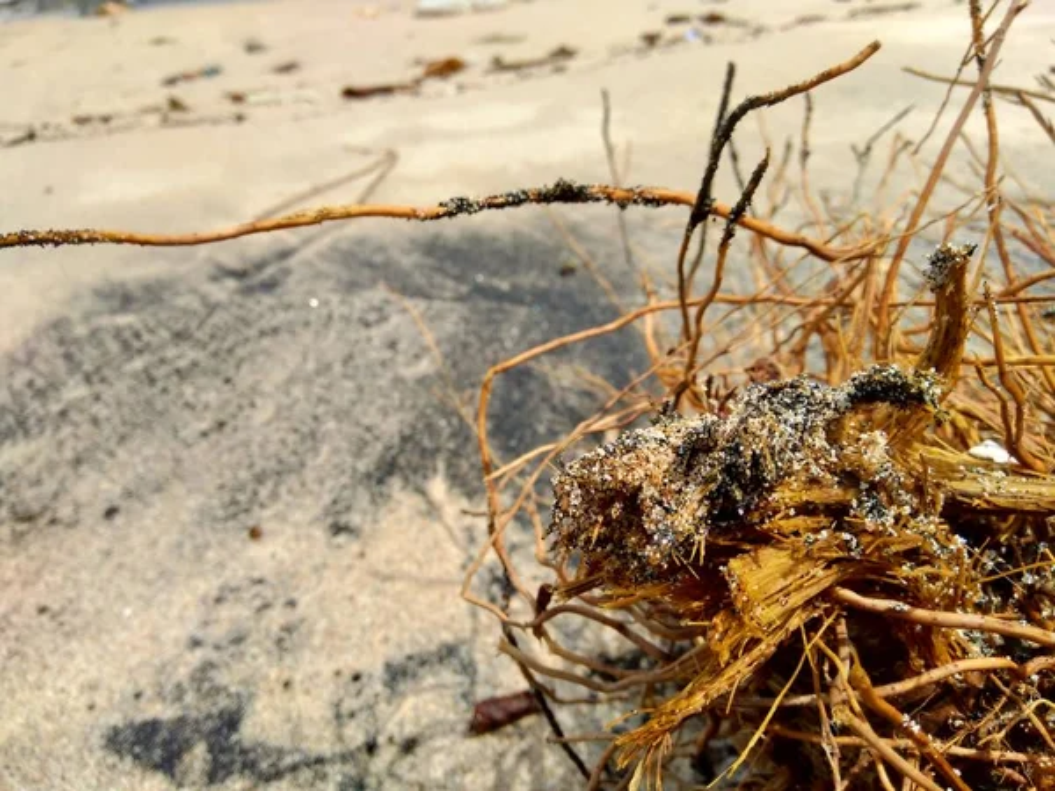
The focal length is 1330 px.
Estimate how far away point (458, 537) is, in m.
0.410
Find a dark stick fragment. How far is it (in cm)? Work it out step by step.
Location: (502, 711)
Endpoints: (470, 725), (535, 698)
Span in the image = √((535 - 470)² + (725 - 698)²) = 70 px
True span ≈ 1.9 cm
Distance = focal length × true span / span in the image = 1330 × 1.9 / 70 = 36.1 cm
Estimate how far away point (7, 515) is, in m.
0.412
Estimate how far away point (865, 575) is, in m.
0.272
